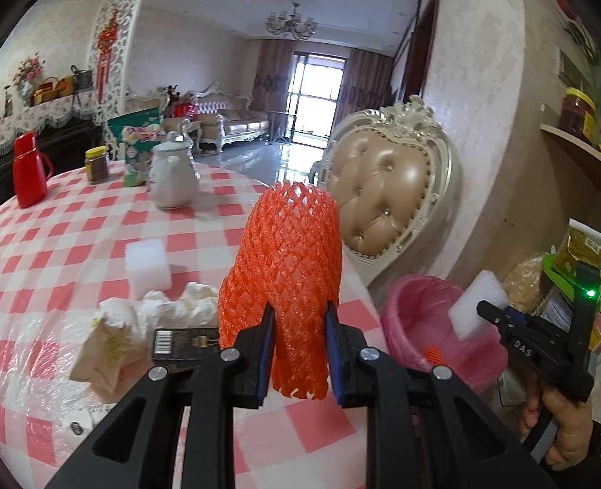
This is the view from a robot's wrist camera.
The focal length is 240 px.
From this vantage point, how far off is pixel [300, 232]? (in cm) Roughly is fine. 13 centimeters
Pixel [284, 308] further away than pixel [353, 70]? No
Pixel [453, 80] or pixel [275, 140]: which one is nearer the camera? Pixel [453, 80]
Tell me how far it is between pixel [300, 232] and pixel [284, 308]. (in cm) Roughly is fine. 4 centimeters
